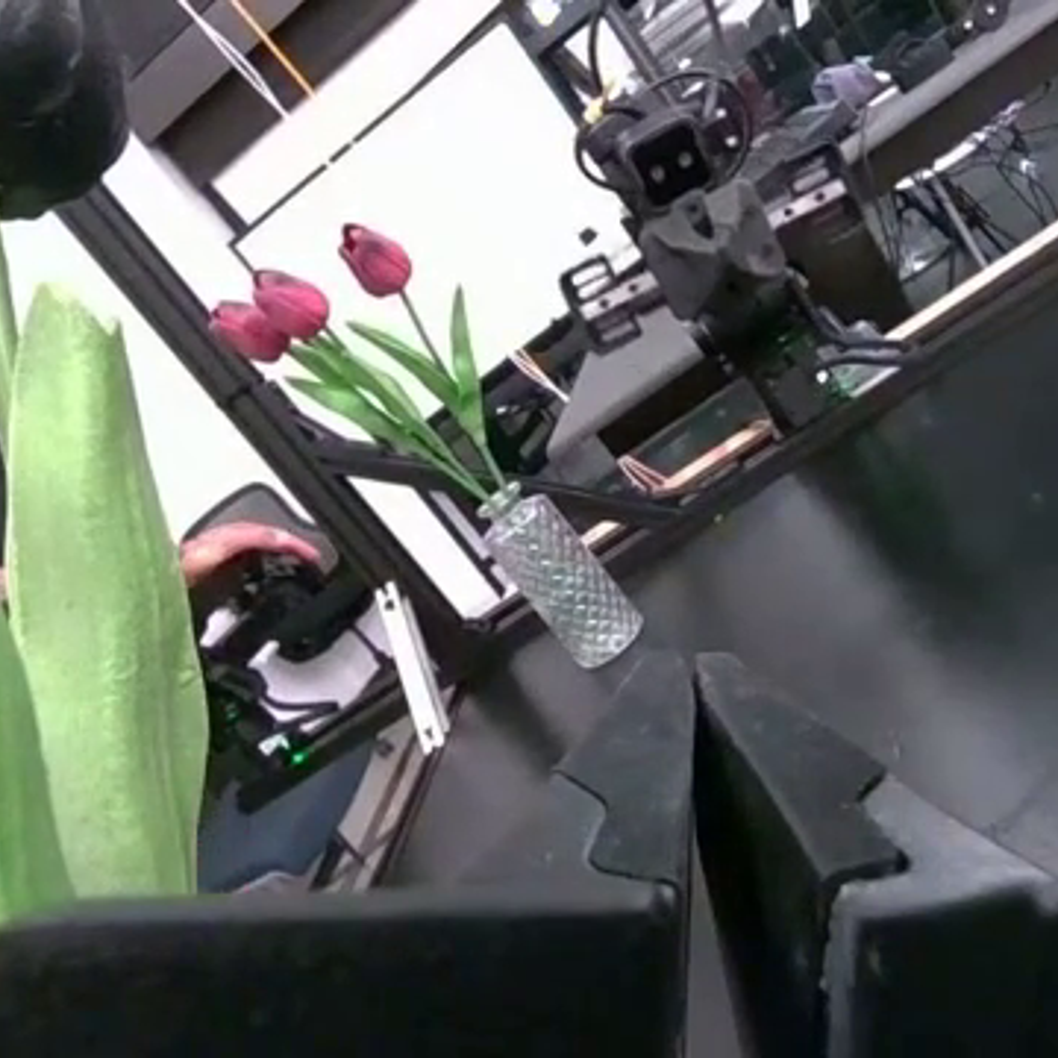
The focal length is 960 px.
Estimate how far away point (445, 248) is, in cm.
334.1
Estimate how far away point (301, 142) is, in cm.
357.3
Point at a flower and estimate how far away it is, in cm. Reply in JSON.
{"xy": [371, 251], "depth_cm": 55.0}
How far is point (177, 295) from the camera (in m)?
0.73
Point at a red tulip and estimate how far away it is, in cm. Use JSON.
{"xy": [292, 304], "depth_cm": 53.5}
